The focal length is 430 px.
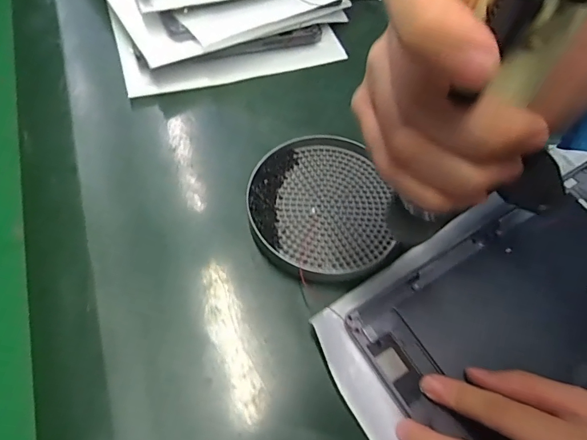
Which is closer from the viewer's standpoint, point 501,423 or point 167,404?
point 501,423

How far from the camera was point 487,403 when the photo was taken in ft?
0.77

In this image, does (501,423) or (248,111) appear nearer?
(501,423)

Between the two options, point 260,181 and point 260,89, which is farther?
point 260,89

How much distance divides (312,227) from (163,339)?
131 mm

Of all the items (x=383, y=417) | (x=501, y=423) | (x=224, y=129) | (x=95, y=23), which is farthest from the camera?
(x=95, y=23)

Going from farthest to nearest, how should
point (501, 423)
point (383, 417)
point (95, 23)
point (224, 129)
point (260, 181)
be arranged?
1. point (95, 23)
2. point (224, 129)
3. point (260, 181)
4. point (383, 417)
5. point (501, 423)

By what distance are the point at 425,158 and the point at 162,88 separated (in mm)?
285

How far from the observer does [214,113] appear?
0.36 m

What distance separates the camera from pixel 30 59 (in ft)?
1.28

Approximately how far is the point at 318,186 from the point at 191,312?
133 millimetres

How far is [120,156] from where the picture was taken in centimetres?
33.5

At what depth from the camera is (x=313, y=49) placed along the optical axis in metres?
0.41

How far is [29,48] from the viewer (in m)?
0.40

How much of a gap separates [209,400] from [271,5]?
33.3 cm

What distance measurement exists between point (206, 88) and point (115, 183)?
117 millimetres

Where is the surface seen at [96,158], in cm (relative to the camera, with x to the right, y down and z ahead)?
(-15.1, -4.7, 33.0)

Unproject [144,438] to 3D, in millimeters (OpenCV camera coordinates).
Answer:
(-91, 134, 264)

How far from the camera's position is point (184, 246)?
0.33m

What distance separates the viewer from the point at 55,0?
0.42 metres

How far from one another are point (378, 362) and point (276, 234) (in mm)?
108

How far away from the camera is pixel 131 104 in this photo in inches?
14.22

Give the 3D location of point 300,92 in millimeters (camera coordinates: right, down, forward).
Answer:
(6, -115, 388)
